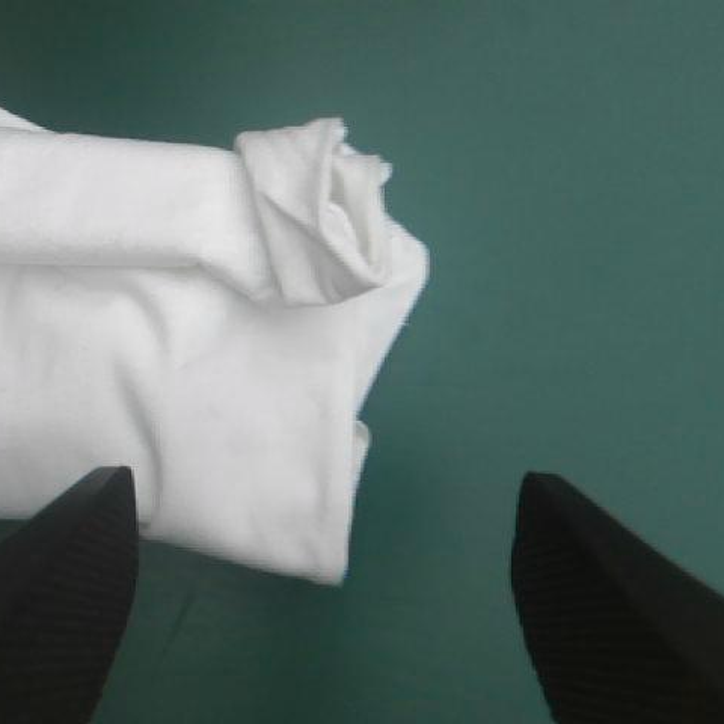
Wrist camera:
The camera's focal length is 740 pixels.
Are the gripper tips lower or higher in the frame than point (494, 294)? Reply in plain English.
In the frame, the gripper tips appear lower than point (494, 294).
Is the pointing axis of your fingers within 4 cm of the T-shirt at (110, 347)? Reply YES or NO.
NO
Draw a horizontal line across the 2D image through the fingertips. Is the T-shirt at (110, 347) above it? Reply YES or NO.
YES.
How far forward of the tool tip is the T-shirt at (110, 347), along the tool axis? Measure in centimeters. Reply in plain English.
Along where the gripper points, the separation between its tips and the T-shirt at (110, 347) is 10.2 cm.
